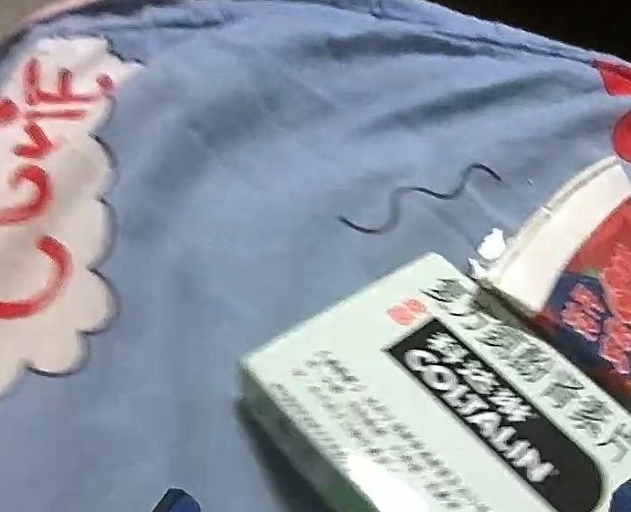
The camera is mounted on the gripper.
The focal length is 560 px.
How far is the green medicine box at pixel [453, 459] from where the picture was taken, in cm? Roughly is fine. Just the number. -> 12
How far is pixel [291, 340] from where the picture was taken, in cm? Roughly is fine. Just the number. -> 14
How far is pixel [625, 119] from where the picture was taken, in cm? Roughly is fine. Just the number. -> 22
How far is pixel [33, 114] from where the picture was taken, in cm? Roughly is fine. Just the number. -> 19
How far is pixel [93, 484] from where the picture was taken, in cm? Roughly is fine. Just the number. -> 13
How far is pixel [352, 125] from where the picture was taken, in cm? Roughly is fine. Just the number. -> 20
